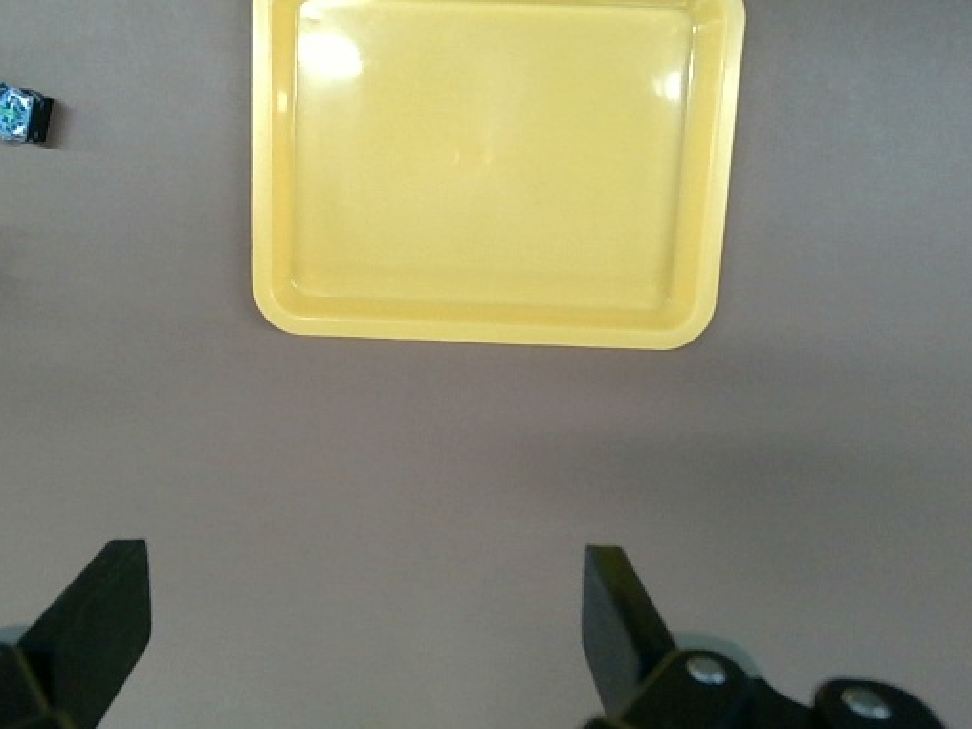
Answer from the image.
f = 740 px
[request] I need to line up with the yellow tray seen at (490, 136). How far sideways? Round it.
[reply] 6 cm to the right
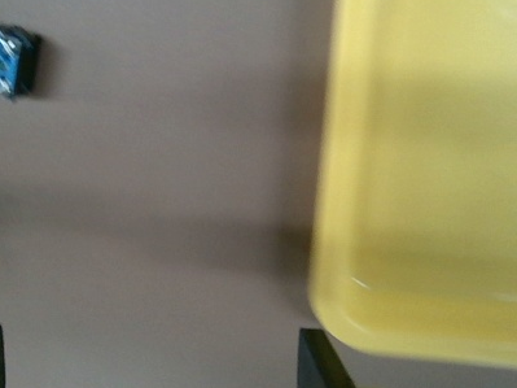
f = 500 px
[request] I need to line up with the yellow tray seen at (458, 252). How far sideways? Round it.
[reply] 16 cm to the right
